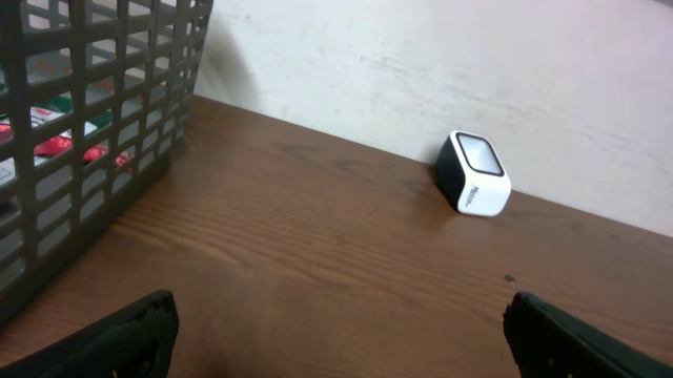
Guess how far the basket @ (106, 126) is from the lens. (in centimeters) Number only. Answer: 22.8
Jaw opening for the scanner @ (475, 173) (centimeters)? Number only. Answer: 10.3
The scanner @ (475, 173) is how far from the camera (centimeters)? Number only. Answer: 50.2
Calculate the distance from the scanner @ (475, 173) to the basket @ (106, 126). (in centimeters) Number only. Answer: 45.1
